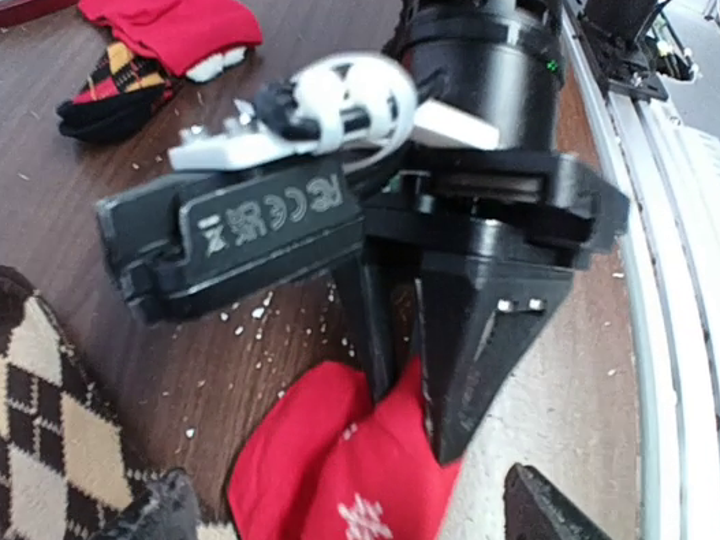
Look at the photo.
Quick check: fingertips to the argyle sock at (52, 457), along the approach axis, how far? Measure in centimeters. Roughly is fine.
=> 4cm
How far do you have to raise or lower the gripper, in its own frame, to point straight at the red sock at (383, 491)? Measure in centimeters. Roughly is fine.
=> 3cm down
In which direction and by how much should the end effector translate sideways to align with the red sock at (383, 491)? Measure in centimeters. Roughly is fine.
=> 1cm to the right
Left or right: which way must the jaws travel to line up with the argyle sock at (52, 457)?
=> left
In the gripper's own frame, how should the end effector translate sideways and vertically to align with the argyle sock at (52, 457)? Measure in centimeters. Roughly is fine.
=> 12cm to the left; 5cm down
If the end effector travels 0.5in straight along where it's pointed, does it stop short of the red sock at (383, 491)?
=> yes
